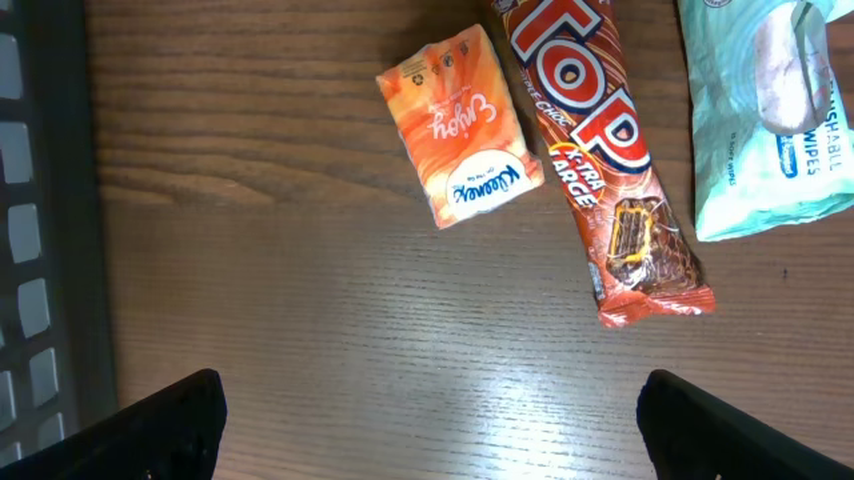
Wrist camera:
how much do we translate the arm in the plane at right angles to the fingers to target the orange packet at column 446, row 94
Reply in plain English.
7 millimetres right and 47 millimetres up, then it's aligned.

How much does the wrist need to advance for the fingertips to be even with the orange packet at column 446, row 94? Reply in plain English.
About 121 millimetres.

